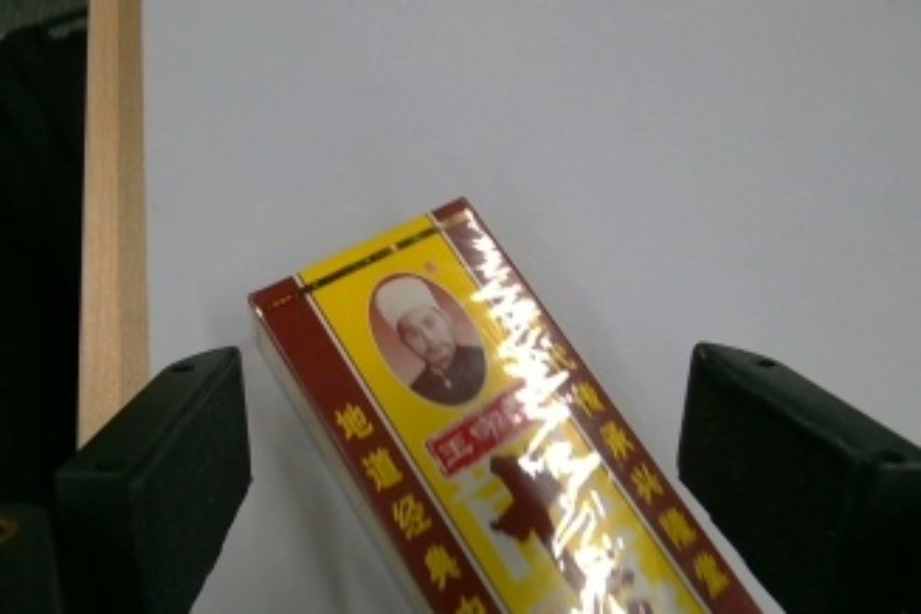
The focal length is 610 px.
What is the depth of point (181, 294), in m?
0.153
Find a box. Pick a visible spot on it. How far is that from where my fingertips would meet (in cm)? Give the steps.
Where the fingertips would meet: at (461, 373), depth ≈ 11.2 cm
Box: at (564, 573), depth ≈ 12.5 cm
Ahead = object depth − fingertip depth = 12.5 − 11.2 = 1.3 cm
Right of the fingertips ≈ 2.2 cm
Down from the fingertips ≈ 4.2 cm
Distance = √(ahead² + right² + down²) = √(1.3² + 2.2² + 4.2²) = 4.9 cm
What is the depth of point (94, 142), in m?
0.188
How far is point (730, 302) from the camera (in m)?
0.184
